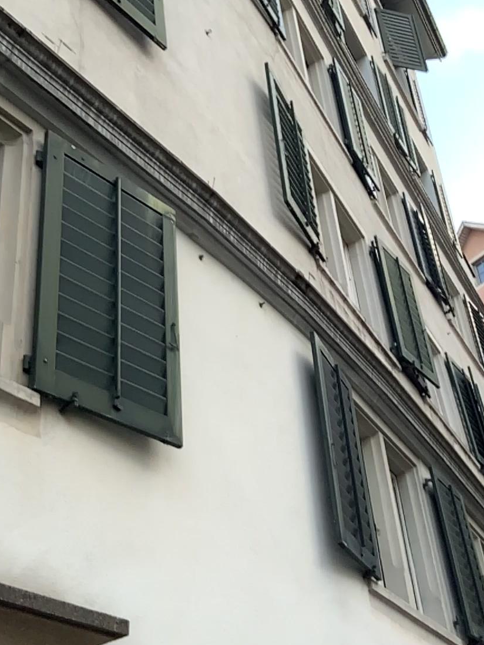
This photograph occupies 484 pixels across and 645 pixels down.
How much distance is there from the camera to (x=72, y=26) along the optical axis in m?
4.99

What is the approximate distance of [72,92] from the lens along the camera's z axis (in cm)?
451

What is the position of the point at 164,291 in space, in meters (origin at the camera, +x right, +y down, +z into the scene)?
(-0.36, -0.15, 4.52)

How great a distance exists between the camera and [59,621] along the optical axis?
3.08 m

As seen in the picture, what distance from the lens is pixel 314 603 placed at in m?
4.84

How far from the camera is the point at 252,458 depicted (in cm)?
477

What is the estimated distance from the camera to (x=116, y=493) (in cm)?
374

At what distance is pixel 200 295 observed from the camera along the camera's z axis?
491cm

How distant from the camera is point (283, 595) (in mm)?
4579

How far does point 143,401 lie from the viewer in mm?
3982
